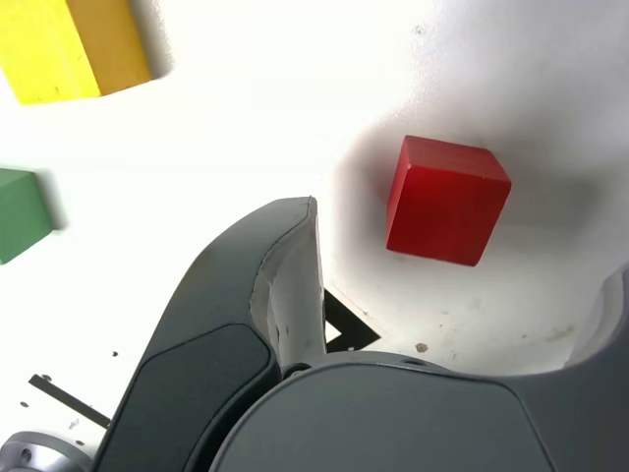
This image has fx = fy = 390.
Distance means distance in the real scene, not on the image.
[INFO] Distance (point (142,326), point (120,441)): 242 mm
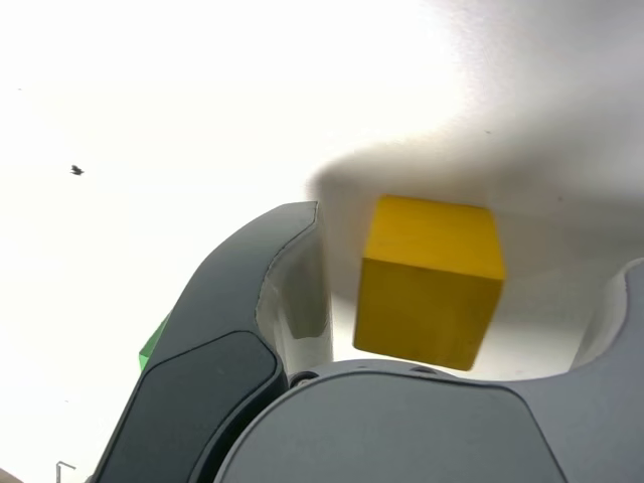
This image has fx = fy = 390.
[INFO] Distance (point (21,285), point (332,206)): 208 mm
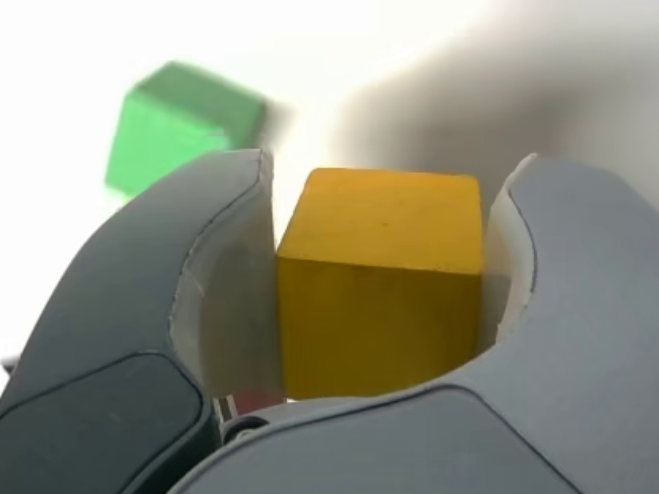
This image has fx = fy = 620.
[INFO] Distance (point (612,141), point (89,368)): 199 mm
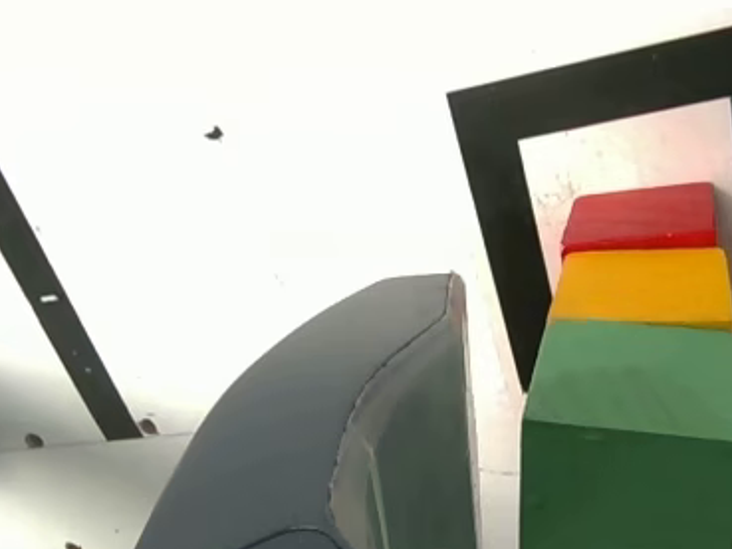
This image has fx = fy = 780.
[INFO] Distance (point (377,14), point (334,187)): 56 mm
